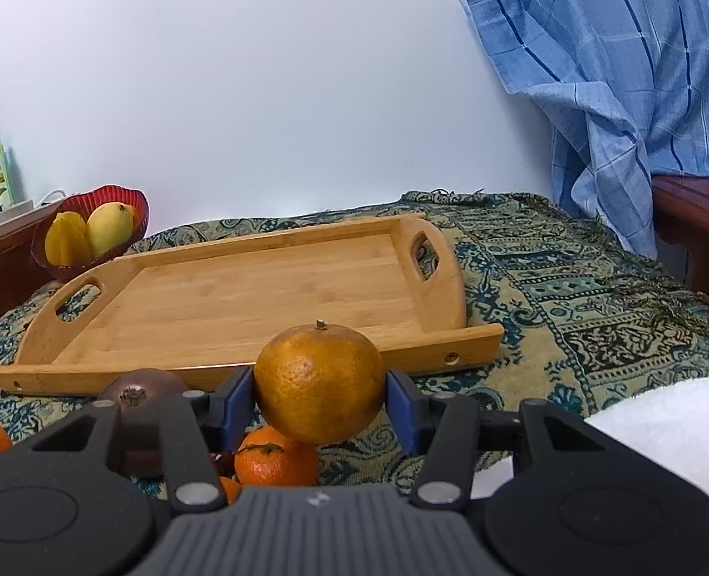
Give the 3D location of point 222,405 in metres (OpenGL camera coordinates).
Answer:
(-0.034, -0.031, -0.101)

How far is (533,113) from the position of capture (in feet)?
2.338

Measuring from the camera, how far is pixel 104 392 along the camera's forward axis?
19.6 cm

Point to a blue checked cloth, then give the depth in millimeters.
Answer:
(620,69), 525 millimeters

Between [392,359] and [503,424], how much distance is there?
0.141m

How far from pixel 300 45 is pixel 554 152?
51.6 centimetres

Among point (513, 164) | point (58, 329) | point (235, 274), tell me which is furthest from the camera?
point (513, 164)

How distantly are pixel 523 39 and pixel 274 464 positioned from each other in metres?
0.781

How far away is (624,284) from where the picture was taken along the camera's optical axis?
0.312 m

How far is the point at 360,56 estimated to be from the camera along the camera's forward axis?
26.55 inches

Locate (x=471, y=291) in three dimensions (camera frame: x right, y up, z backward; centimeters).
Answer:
(9.4, -0.3, -32.5)

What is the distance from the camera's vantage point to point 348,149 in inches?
29.21

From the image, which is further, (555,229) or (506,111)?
(506,111)

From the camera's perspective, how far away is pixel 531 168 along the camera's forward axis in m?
0.756

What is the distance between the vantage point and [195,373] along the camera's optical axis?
0.231 m

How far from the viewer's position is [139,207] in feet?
2.012

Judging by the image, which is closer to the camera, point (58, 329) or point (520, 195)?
point (58, 329)

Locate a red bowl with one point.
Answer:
(127, 197)

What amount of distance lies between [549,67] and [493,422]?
2.385 feet
